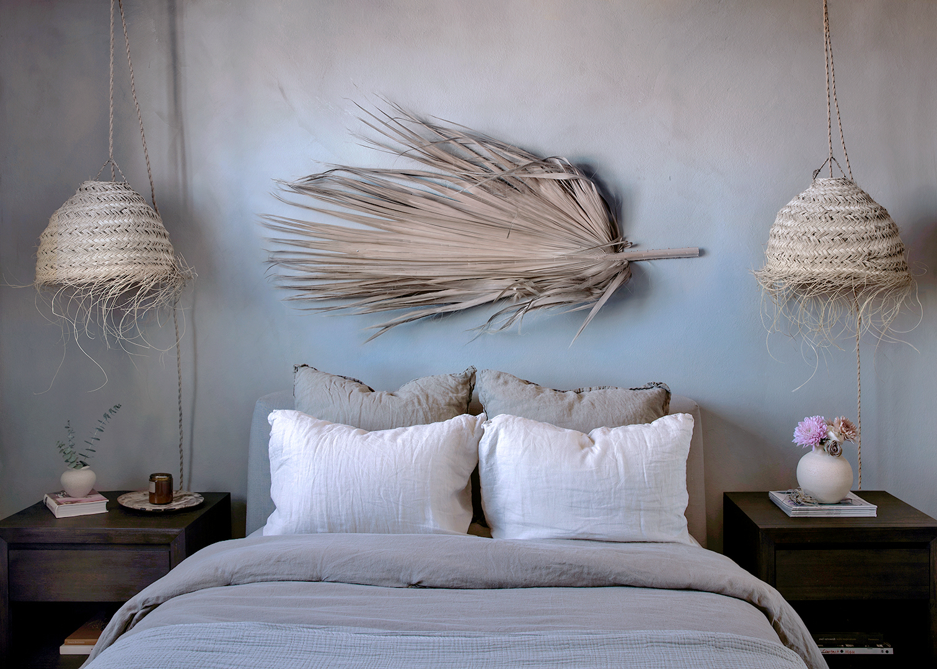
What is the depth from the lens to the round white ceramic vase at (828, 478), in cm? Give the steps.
Edges: (796, 475), (852, 475)
True size across the line of sight ≈ 17.8 cm
Size in the image = 852 - 796 = 56 px
Focal length ≈ 670 px
Depth = focal length * true size / size in the image = 670 * 17.8 / 56 = 213.0 cm
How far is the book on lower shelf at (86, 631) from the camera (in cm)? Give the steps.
Edges: (60, 654), (105, 618)
True size across the line of sight ≈ 18.5 cm
Size in the image = sqrt((105 - 60)^2 + (654 - 618)^2) = 58 px
Depth = focal length * true size / size in the image = 670 * 18.5 / 58 = 213.7 cm
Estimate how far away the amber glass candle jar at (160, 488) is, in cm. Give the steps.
Edges: (160, 472), (160, 504)
True size across the line of sight ≈ 10.6 cm
Size in the image = 504 - 472 = 32 px
Depth = focal length * true size / size in the image = 670 * 10.6 / 32 = 221.9 cm
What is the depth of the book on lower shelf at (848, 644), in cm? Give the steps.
Edges: (816, 644), (889, 643)
True size across the line of sight ≈ 22.8 cm
Size in the image = sqrt((889 - 816)^2 + (644 - 643)^2) = 73 px
Depth = focal length * true size / size in the image = 670 * 22.8 / 73 = 209.3 cm
